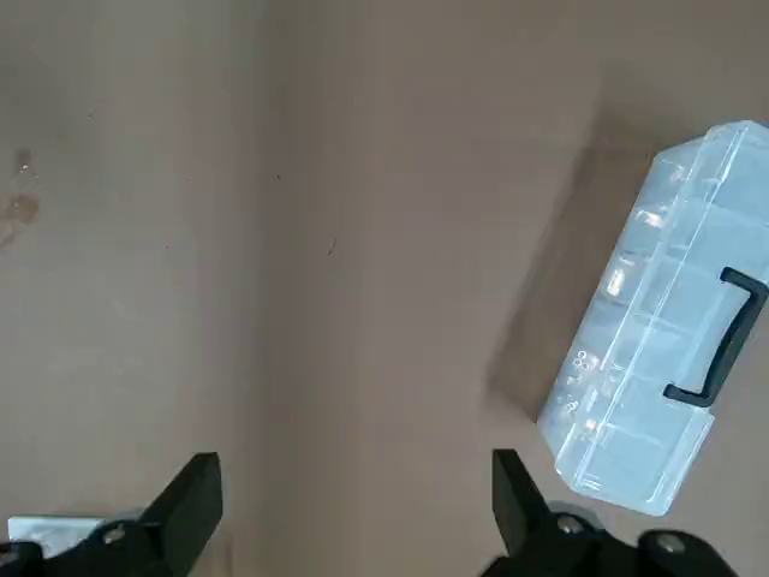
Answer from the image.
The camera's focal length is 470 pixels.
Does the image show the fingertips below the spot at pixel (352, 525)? No
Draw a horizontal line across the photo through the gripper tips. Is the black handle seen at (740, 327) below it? No
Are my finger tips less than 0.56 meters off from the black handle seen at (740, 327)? Yes
